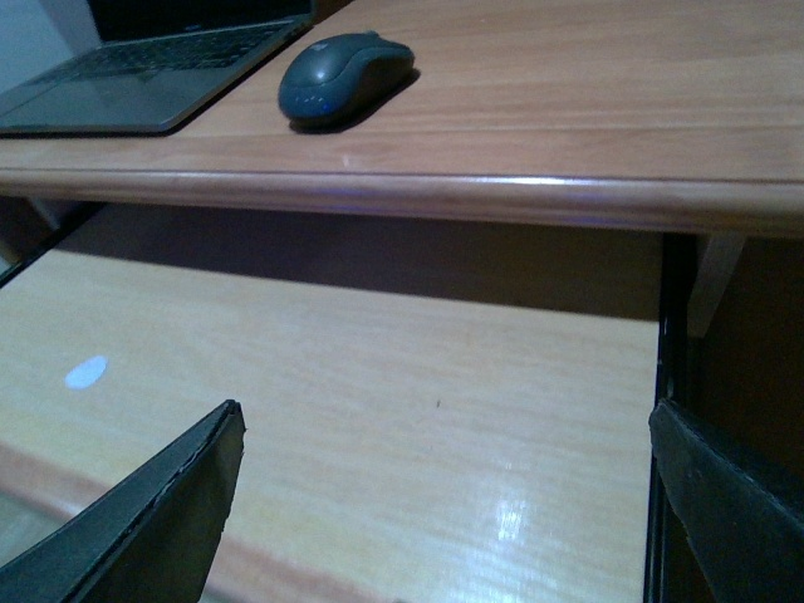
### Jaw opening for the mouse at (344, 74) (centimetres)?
The mouse at (344, 74): about 4.7 centimetres.

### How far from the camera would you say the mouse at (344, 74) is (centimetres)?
Roughly 28.5 centimetres from the viewpoint.

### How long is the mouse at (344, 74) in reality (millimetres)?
Approximately 81 millimetres.

